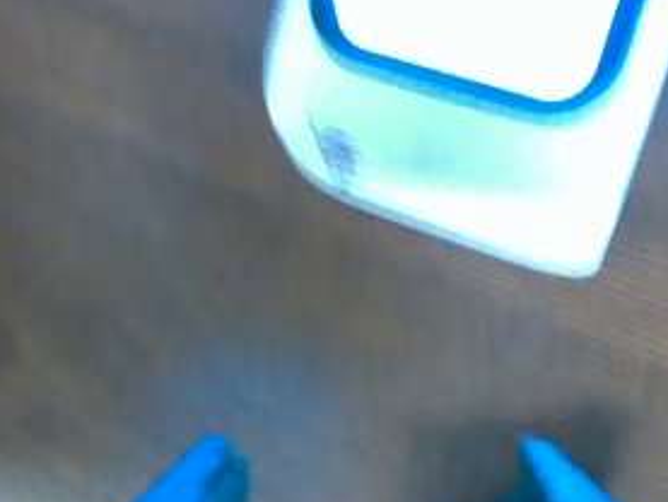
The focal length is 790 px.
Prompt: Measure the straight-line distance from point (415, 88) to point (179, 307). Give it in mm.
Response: About 118 mm.

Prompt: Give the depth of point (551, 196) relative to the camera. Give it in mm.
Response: About 175 mm.

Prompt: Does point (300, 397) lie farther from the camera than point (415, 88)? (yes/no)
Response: Yes.

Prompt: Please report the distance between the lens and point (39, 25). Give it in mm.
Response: About 283 mm.

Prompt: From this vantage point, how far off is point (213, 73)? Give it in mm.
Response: About 261 mm.

